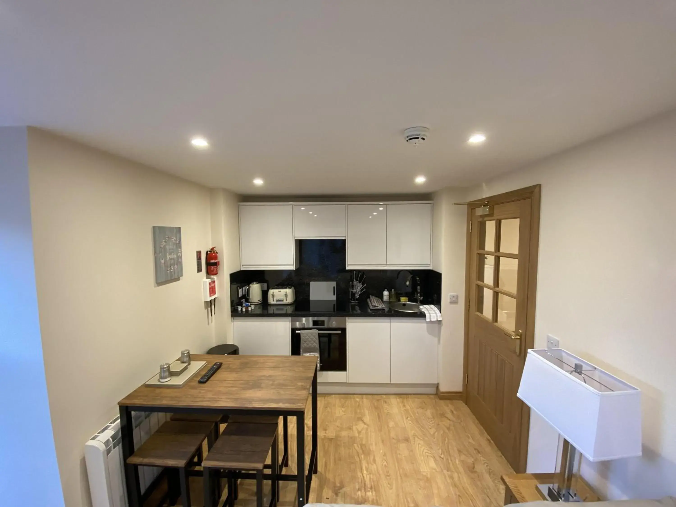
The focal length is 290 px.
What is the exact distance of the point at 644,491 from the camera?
45.4 inches

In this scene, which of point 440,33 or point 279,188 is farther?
point 279,188

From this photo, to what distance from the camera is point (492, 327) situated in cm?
243

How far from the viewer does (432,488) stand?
79.9 inches

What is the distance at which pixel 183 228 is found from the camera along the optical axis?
241 centimetres

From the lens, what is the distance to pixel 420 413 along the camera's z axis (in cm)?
291

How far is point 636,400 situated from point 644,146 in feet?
3.31

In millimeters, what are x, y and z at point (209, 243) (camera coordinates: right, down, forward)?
(-1289, -103, 2893)

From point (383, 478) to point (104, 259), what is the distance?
2.36m

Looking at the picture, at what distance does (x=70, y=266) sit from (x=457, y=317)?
10.2ft

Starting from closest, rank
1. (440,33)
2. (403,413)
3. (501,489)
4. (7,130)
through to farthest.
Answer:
(440,33)
(7,130)
(501,489)
(403,413)

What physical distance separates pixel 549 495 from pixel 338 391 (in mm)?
2222

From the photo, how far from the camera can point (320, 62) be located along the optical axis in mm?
762

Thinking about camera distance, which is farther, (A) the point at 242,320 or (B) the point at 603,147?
(A) the point at 242,320

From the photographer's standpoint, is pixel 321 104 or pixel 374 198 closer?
pixel 321 104

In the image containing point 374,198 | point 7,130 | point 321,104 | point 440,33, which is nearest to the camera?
point 440,33

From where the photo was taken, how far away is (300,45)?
695mm

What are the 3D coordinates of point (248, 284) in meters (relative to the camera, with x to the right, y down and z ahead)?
(-1.12, 0.39, 3.61)

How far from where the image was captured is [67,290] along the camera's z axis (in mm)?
1351

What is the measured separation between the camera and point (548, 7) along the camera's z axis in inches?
22.9

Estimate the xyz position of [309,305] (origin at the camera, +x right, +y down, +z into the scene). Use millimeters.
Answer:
(-346, 637, 3512)

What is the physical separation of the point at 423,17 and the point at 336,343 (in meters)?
3.03

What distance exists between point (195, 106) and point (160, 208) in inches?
52.5
